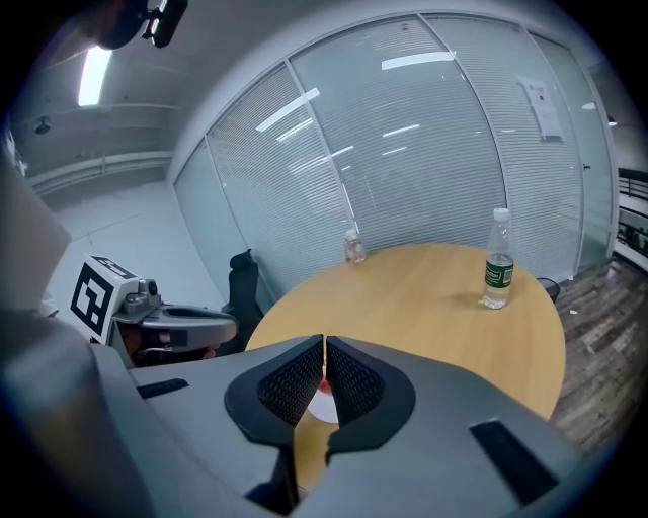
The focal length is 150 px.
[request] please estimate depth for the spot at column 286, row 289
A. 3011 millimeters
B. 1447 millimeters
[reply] B. 1447 millimeters
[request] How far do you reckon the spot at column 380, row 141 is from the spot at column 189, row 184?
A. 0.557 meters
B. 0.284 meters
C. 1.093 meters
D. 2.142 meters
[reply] D. 2.142 meters
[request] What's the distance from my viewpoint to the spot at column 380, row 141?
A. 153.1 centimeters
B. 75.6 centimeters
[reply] B. 75.6 centimeters
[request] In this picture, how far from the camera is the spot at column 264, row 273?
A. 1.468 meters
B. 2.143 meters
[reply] A. 1.468 meters
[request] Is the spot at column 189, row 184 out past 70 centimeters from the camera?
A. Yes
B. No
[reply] A. Yes
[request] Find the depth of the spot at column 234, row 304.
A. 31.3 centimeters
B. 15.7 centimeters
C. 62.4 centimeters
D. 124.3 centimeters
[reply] D. 124.3 centimeters
